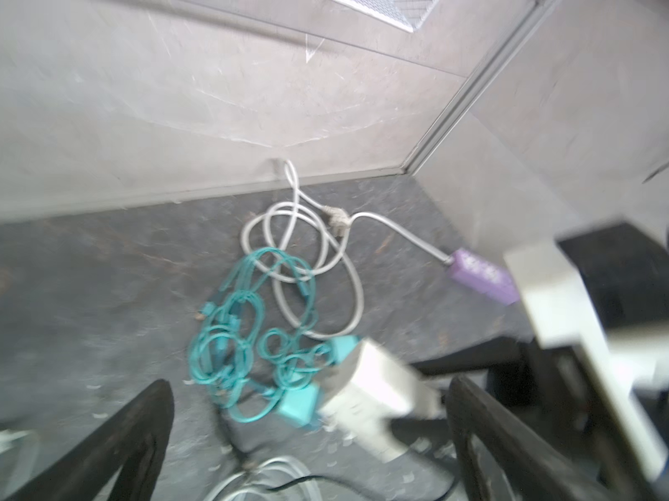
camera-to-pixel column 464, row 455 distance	9.0 cm
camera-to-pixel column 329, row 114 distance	47.5 cm
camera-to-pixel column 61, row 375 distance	23.5 cm
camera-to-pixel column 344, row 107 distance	48.3 cm
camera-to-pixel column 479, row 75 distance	62.5 cm
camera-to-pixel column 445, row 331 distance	48.6 cm
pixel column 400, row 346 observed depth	42.8 cm
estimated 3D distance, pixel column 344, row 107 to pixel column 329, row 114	3.0 cm
